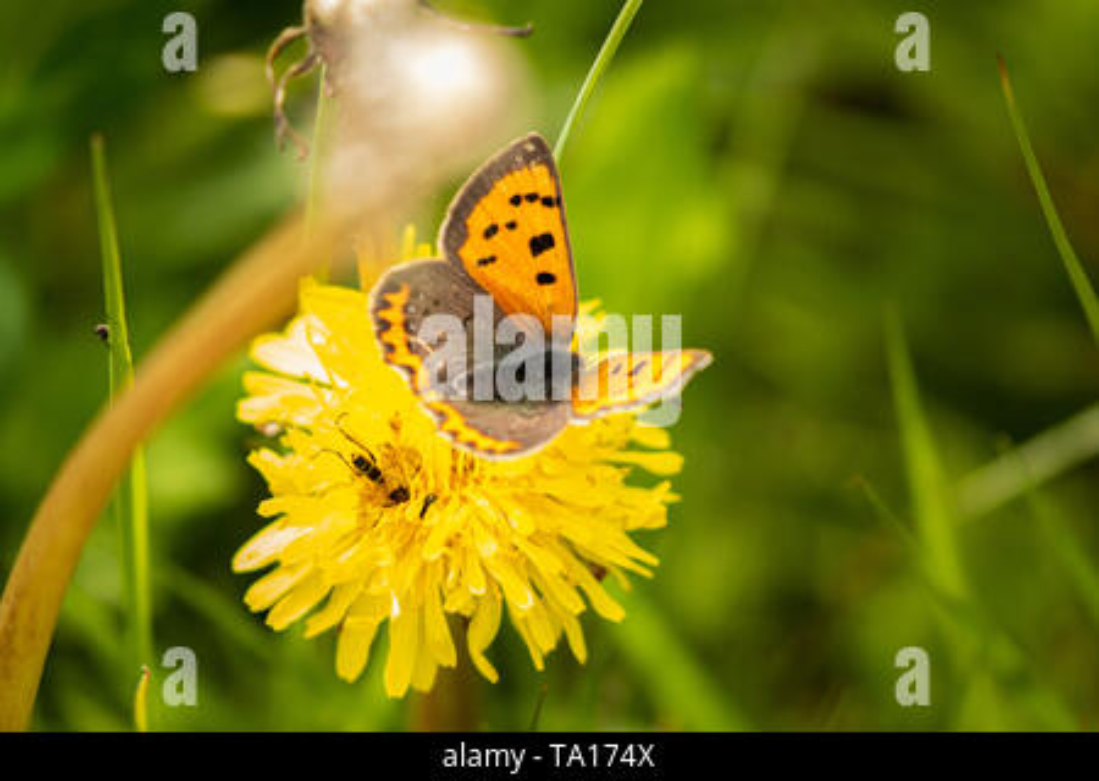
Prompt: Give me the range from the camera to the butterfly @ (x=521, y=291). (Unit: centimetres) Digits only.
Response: 12.3

